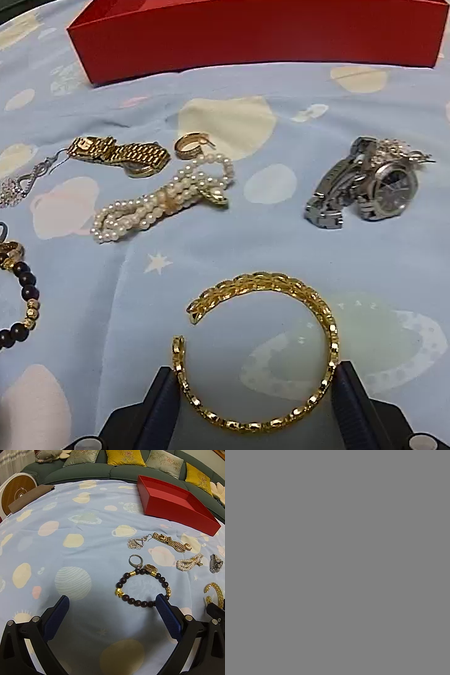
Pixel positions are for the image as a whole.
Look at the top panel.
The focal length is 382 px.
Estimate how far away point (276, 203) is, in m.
0.163
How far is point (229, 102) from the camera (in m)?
0.192
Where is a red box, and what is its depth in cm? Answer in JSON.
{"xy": [253, 33], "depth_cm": 19.4}
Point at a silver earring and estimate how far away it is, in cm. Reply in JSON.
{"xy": [24, 186], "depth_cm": 19.1}
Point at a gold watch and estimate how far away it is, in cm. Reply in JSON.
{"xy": [123, 154], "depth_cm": 18.7}
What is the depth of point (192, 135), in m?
0.188
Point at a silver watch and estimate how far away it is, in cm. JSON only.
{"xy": [371, 182], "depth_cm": 14.9}
